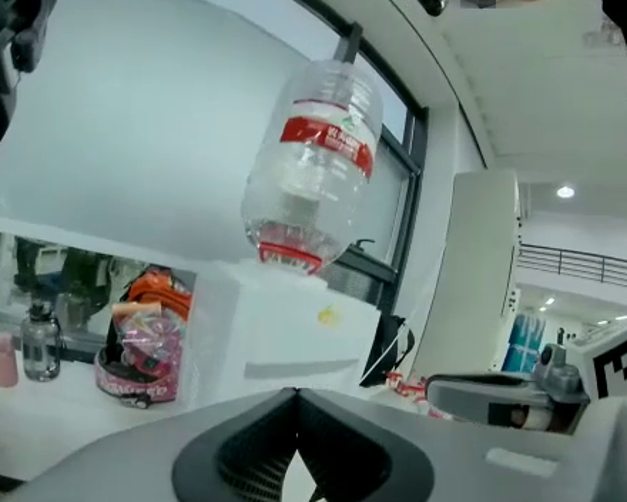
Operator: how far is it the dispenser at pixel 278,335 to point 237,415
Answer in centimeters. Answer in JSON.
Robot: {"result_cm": 18.5}
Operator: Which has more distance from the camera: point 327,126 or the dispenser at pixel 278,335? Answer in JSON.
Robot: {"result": "point 327,126"}
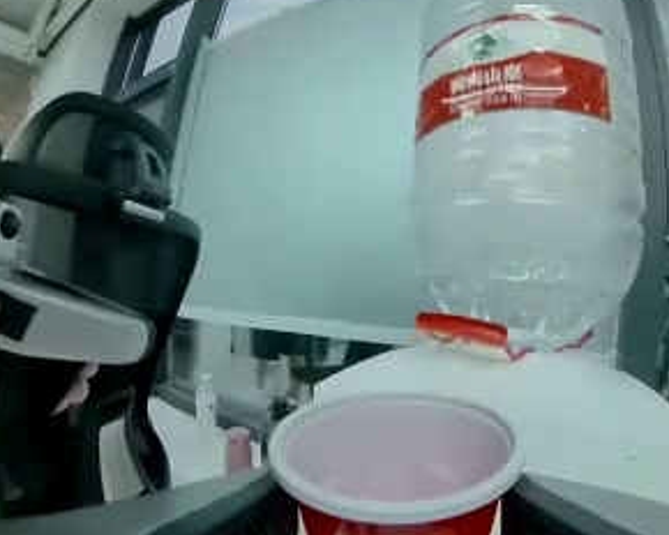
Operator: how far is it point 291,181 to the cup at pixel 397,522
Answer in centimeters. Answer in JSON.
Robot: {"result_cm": 113.5}
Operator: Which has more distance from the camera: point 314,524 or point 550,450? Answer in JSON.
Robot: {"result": "point 550,450"}
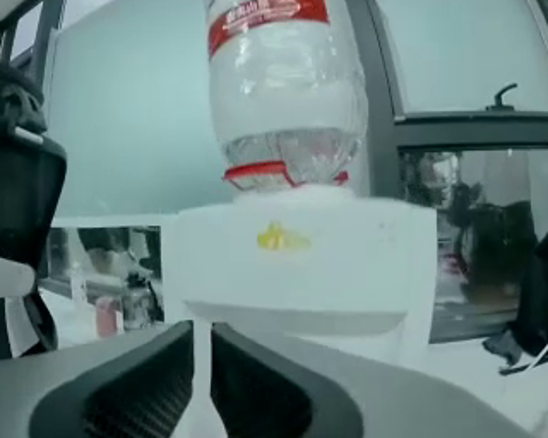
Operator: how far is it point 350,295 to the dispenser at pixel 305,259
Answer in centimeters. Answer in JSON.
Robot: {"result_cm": 5.3}
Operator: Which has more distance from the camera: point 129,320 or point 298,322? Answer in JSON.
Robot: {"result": "point 129,320"}
